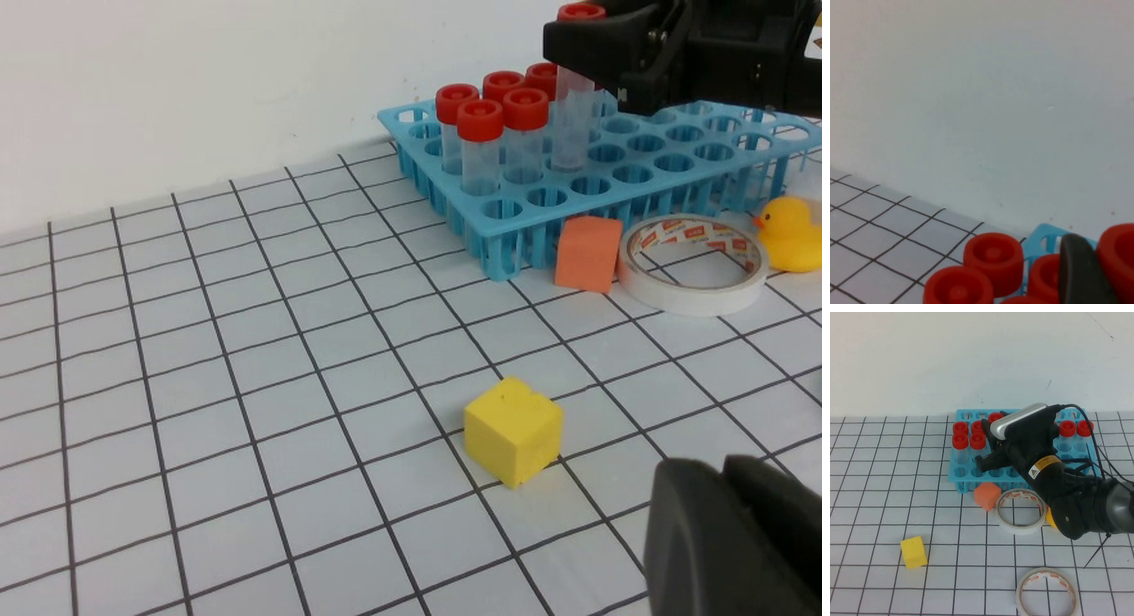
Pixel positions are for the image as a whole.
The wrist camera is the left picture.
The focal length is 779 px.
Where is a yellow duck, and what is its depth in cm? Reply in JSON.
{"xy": [787, 232], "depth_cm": 50.9}
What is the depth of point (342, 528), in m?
0.374
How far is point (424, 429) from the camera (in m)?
0.424
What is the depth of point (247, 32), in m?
0.607
